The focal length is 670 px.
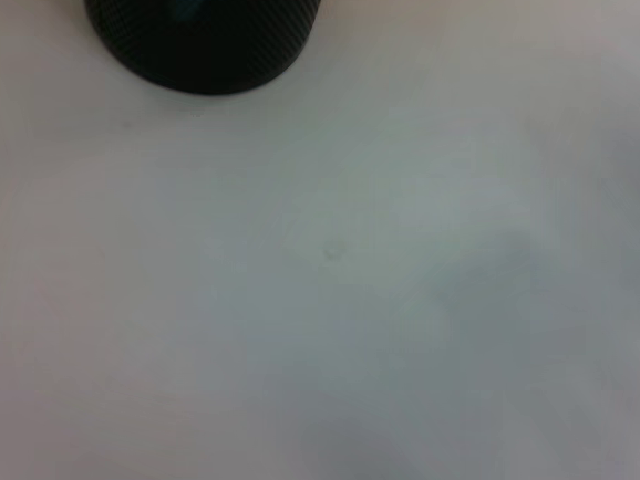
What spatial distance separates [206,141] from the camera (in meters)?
0.219

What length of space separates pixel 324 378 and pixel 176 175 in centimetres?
7.9

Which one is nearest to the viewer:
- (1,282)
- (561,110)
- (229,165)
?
(1,282)

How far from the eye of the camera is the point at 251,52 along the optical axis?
20.8cm

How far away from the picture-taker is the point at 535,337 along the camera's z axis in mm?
224

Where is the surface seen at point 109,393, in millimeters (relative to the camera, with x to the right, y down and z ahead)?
(-59, 43, 190)

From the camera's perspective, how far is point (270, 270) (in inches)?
8.31

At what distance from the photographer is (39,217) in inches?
7.89

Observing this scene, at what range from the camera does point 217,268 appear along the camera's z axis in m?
0.207

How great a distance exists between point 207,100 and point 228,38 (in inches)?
1.22

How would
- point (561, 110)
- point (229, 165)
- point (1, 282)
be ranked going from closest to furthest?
point (1, 282) → point (229, 165) → point (561, 110)

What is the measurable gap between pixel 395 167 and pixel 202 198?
67 mm

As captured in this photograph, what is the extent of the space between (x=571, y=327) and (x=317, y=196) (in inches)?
3.76

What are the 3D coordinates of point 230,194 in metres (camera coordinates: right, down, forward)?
(-0.029, -0.015, 0.216)

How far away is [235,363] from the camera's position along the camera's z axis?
20.0cm

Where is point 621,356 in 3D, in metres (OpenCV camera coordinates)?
(0.100, 0.039, 0.229)

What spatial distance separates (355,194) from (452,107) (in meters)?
0.052

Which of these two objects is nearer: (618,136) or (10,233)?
(10,233)

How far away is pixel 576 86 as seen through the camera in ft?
0.848

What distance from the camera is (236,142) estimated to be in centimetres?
22.2

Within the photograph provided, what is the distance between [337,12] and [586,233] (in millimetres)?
119

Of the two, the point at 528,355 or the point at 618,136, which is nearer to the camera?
the point at 528,355
